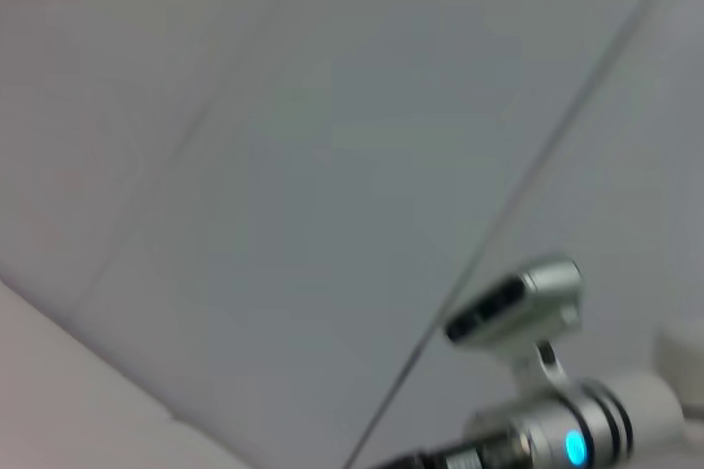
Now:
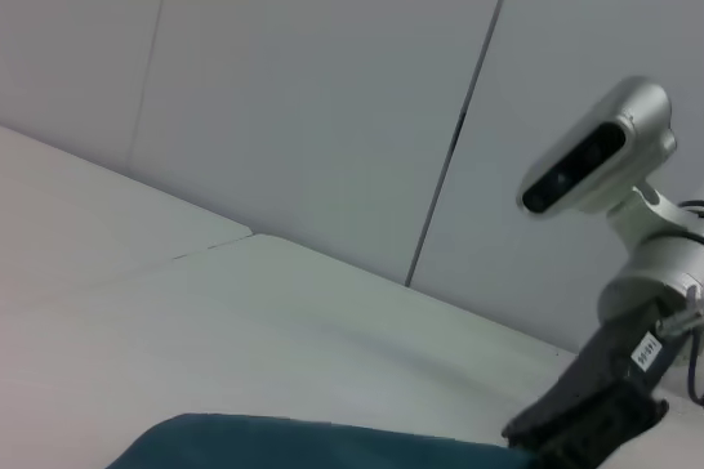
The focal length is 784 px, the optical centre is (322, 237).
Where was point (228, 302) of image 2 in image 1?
out of view
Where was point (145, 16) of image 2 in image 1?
[135, 180]
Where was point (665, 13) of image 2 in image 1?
[625, 310]
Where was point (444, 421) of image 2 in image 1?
out of view
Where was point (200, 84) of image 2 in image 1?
[166, 256]
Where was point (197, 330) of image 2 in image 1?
out of view
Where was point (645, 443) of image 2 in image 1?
out of view
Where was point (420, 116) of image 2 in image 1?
[372, 344]
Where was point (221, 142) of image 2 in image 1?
[168, 317]
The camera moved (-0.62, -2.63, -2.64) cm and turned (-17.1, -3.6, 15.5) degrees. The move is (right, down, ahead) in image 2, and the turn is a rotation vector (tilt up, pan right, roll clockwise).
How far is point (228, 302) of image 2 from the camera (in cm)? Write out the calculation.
Match in image 1: out of view, so can't triangulate
Estimated depth ≈ 67.9 cm
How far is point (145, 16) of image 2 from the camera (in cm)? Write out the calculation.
Match in image 1: (135, 180)
Lens distortion: small
Corrected for the turn = (135, 180) rotated by (17.1, 3.6, -15.5) degrees = (135, -13)
Shift in y = -13 - 16 = -29 px
Pixels from centre = -13 - 237 = -250 px
Depth = (focal length * move down - pixels from centre * move ahead) / shift = (784 * (-2.63) - (-250) * (-2.64)) / (-29) = (-2061.92 - 660) / (-29) = -2721.92 / (-29) = 93.9 cm
